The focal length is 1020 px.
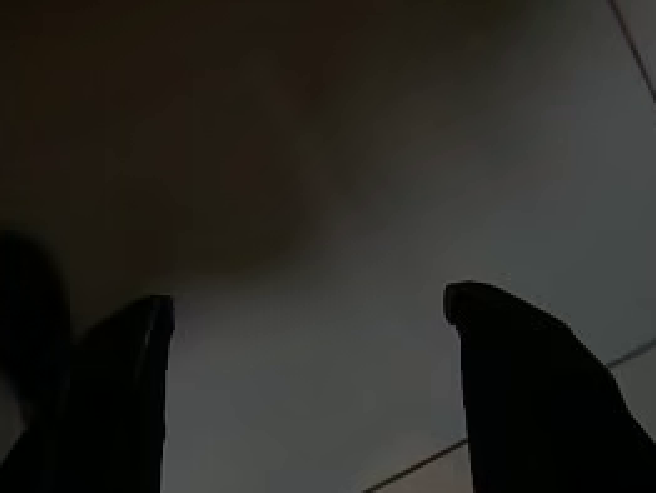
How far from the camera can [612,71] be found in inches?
25.82

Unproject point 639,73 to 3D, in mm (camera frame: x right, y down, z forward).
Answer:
(197, -112, 660)

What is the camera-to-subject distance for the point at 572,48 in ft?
2.13

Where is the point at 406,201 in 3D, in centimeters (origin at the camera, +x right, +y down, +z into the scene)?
(4.8, -3.0, 63.7)

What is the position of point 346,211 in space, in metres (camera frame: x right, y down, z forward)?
(0.010, -0.024, 0.630)

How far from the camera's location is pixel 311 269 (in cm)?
62.9

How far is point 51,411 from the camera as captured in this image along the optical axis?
87mm

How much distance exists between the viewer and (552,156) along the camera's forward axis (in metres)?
0.65

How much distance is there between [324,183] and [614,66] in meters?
0.20

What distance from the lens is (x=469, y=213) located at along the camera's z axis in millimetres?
646

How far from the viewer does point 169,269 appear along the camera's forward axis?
611mm

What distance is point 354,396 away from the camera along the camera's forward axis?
642 mm

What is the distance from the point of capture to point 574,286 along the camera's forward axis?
0.66 meters
